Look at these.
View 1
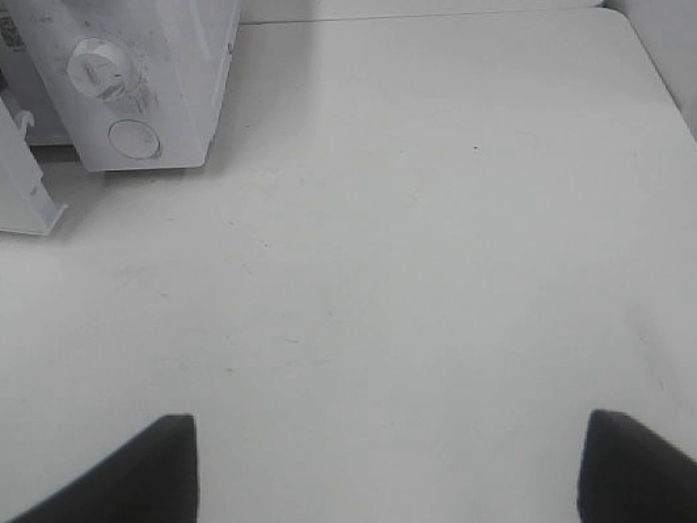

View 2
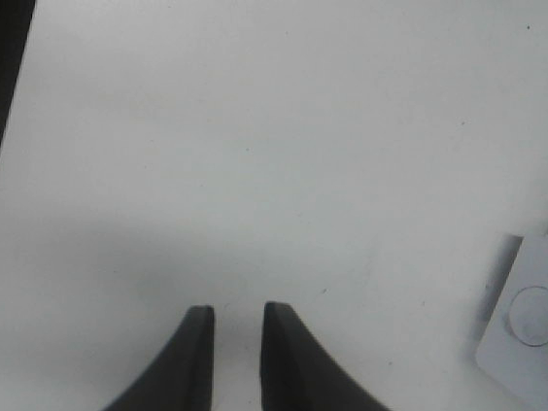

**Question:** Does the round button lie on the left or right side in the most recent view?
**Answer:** right

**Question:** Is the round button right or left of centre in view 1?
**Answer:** left

